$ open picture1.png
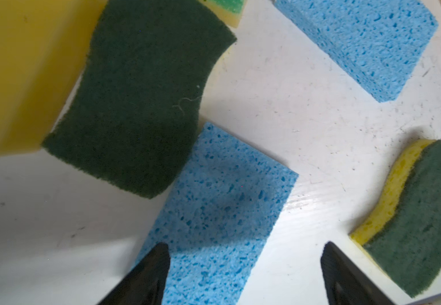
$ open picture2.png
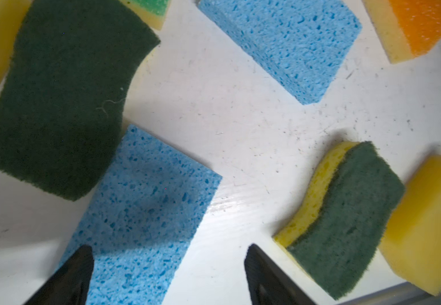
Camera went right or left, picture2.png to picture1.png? Left
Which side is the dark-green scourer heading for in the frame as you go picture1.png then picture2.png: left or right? Left
